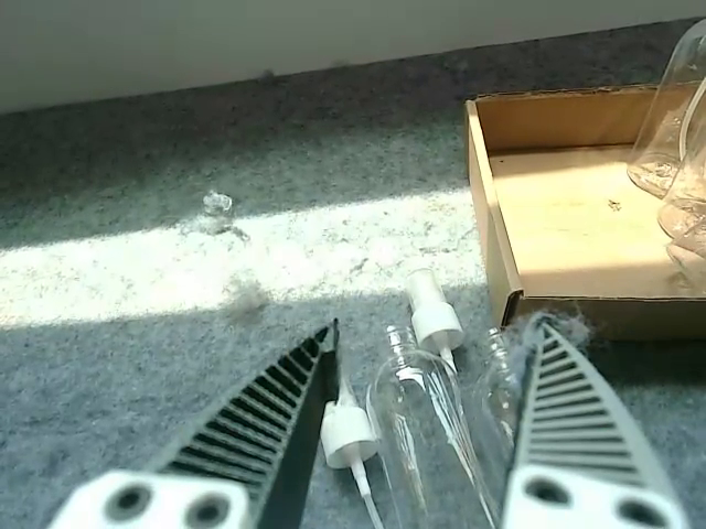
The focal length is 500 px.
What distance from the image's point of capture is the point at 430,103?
0.38 m

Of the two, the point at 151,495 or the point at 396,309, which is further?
the point at 396,309

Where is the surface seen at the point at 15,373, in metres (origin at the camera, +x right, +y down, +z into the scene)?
(-0.175, 0.056, 0.260)

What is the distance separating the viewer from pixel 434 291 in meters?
0.25

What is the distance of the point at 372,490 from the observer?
20.8cm

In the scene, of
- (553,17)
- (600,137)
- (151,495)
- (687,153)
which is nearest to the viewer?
(151,495)

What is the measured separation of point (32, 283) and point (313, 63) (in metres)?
0.27

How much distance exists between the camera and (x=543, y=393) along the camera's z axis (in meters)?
0.10

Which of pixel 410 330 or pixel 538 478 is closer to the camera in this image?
pixel 538 478

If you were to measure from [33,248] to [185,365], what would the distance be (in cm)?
14.8

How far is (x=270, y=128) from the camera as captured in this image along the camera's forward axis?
1.241ft

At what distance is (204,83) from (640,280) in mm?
359

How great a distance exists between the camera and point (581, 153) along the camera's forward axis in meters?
0.33

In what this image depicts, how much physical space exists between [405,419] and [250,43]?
0.32m

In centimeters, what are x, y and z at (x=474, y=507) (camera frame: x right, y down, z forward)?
(4.9, 9.7, 20.0)

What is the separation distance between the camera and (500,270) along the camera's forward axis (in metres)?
0.23

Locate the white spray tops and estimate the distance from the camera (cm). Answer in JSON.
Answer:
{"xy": [436, 314], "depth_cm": 23.7}

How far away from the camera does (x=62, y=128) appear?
1.320 feet
